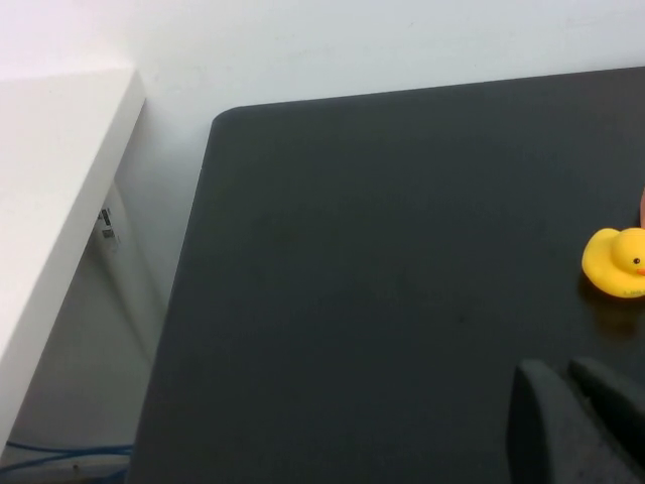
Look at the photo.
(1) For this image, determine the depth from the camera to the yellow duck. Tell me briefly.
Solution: Roughly 382 mm.
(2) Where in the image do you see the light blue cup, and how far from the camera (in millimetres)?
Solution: I'd need a view that shows the light blue cup, and this one doesn't.
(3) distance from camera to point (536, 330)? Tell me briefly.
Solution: About 381 mm from the camera.
